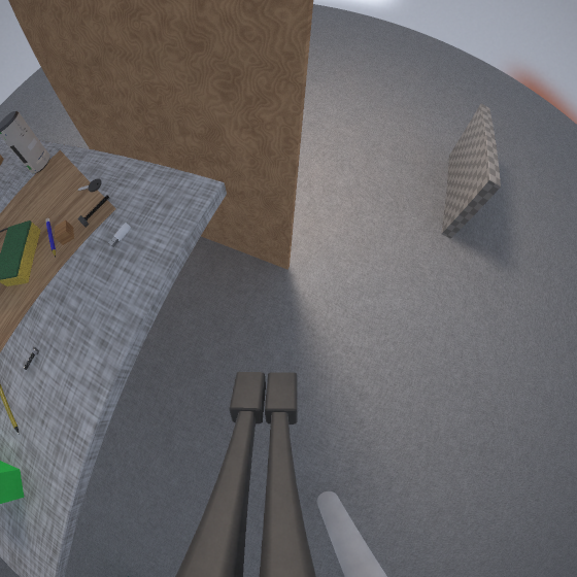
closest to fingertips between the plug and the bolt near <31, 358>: The plug
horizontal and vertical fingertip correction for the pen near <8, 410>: 38.4 centimetres to the left and 18.9 centimetres down
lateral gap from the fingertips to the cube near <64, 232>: 31.1 centimetres to the left
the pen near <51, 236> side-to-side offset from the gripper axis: 35.8 centimetres to the left
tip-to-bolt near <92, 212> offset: 27.9 centimetres to the left, 1.0 centimetres up and 27.9 centimetres forward
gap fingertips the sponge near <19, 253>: 44.3 centimetres
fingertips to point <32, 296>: 42.3 centimetres
